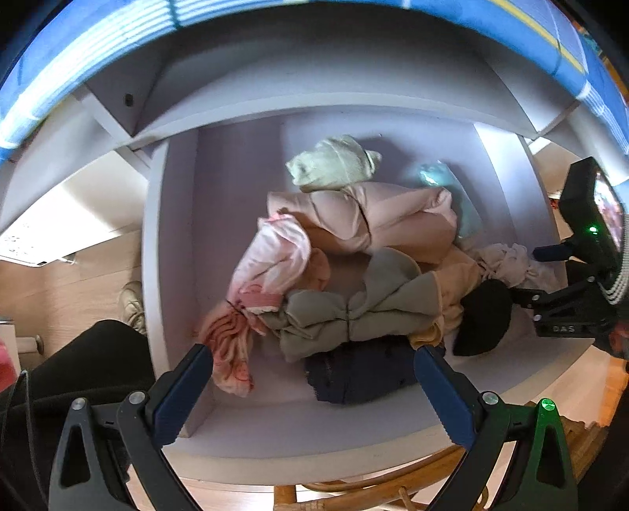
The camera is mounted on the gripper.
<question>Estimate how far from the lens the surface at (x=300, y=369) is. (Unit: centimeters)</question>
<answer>Depth: 22.4 cm.</answer>
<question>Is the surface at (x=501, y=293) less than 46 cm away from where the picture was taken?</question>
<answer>yes</answer>
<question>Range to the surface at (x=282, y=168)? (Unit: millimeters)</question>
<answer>256 mm or so.</answer>
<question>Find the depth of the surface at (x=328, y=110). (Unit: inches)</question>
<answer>Looks like 11.0 in.</answer>
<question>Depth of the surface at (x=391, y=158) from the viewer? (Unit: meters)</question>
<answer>It's 0.264 m away.</answer>
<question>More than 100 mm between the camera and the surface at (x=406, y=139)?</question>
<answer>yes</answer>
